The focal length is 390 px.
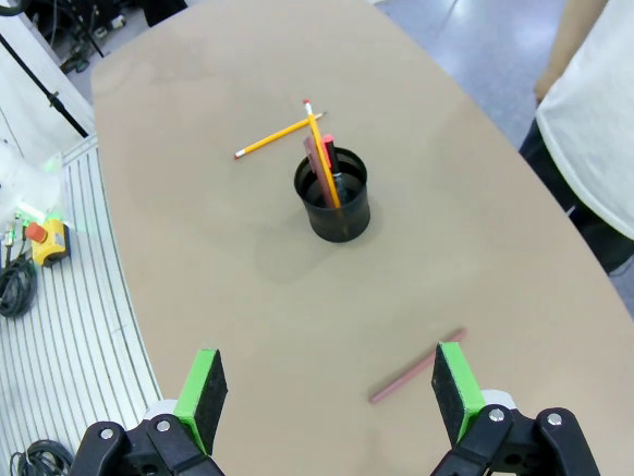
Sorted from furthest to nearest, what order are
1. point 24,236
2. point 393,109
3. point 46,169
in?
point 46,169
point 24,236
point 393,109

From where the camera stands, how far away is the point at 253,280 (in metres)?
0.516

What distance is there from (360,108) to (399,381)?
0.406m

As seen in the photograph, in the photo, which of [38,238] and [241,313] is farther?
[38,238]

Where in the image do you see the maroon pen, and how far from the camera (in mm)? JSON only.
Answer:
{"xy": [405, 377], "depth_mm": 432}

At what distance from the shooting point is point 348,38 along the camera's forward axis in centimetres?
66.6

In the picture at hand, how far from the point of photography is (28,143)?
4.940 feet

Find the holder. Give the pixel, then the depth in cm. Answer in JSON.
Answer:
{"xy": [332, 202], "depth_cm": 46.1}

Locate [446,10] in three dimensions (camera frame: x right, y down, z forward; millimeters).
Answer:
(762, -1357, 1998)

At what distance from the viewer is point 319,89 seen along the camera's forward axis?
2.048 ft

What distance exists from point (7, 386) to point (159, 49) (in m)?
0.835

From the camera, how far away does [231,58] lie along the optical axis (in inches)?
27.29

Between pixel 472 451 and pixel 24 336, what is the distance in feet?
3.095

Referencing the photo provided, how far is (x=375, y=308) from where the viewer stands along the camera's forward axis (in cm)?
47.6

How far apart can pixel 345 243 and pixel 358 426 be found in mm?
231

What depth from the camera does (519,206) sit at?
49.4 cm

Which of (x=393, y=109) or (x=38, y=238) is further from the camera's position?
(x=38, y=238)

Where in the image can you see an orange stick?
[321,157]

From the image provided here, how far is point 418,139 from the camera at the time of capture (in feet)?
1.830

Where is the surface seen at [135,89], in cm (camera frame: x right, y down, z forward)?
(-37.0, -30.3, 71.1)
